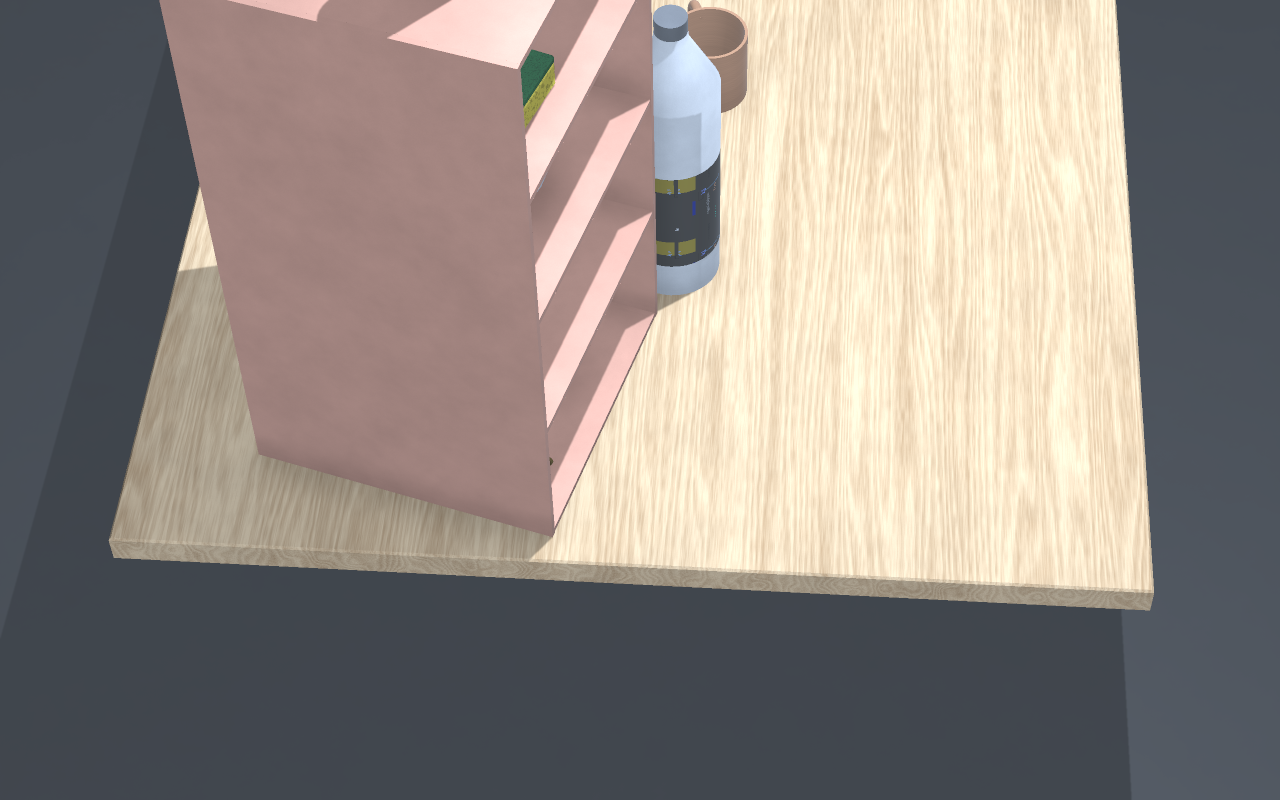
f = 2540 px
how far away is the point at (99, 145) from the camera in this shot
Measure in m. 3.47m
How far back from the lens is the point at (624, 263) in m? 2.22m
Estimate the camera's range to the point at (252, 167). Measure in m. 1.97m
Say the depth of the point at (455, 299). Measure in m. 2.01m
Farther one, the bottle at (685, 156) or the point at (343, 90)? the bottle at (685, 156)
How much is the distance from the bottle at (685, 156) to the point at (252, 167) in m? 0.44m
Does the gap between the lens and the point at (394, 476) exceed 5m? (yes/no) no
